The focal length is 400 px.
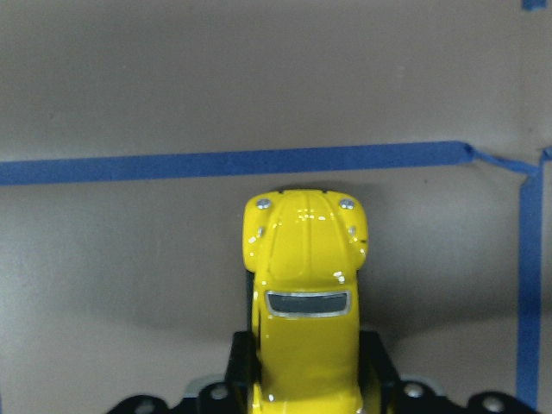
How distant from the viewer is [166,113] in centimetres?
16.6

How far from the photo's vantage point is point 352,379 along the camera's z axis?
5.64 inches

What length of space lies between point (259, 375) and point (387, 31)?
5.65 inches

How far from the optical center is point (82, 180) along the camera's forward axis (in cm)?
16.9

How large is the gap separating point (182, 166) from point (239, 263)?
0.157 feet

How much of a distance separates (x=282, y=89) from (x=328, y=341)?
101 millimetres

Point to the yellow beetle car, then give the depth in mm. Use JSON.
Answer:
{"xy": [302, 284], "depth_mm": 143}

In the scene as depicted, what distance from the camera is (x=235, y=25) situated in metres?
0.16

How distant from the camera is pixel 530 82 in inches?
6.51

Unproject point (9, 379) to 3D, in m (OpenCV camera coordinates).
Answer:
(-0.121, 0.077, 0.178)

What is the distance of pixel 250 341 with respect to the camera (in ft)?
0.48

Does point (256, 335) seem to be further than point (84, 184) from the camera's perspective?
No

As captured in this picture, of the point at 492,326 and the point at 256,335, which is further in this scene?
the point at 492,326

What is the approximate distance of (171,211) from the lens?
0.559 ft

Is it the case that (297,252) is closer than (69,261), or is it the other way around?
(297,252)

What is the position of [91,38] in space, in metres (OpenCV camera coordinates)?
(-0.077, -0.069, 0.163)

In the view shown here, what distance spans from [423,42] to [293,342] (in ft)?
0.42

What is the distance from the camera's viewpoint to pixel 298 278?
0.469 ft
